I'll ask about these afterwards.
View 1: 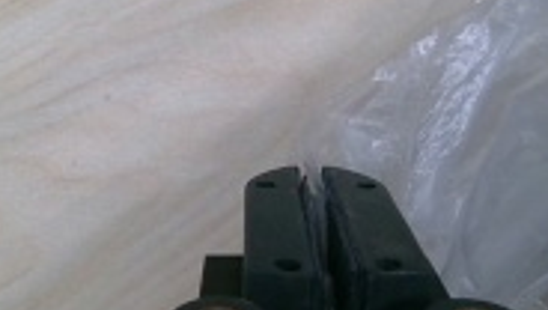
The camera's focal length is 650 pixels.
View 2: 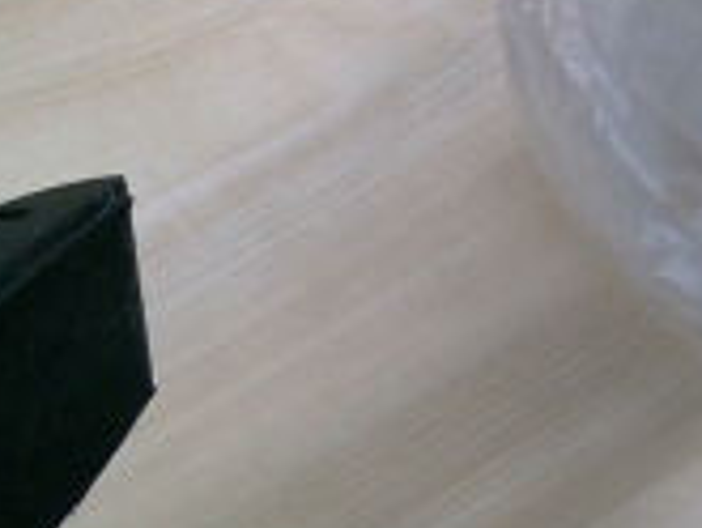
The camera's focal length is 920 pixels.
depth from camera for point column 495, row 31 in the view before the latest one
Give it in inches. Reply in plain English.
Estimated at 5.5 inches.
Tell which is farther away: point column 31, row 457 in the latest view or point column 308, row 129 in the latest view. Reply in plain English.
Point column 308, row 129 in the latest view is further away.
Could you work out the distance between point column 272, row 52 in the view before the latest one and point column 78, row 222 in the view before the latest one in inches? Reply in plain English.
About 2.2 inches, straight-line.
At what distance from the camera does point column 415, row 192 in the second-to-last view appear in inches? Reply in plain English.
I'd estimate 5.1 inches.
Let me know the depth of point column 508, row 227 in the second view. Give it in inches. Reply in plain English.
Approximately 7.6 inches.
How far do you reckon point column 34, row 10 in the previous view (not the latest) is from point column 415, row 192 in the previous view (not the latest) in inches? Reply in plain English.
Around 3.7 inches, point to point.
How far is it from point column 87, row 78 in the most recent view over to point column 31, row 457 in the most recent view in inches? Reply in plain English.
The distance is about 5.8 inches.
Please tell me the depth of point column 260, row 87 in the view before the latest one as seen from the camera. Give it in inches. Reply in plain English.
About 5.7 inches from the camera.
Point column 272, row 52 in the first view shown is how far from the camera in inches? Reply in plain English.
Somewhere near 5.7 inches.
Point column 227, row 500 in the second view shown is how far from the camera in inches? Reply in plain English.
Estimated at 7.4 inches.
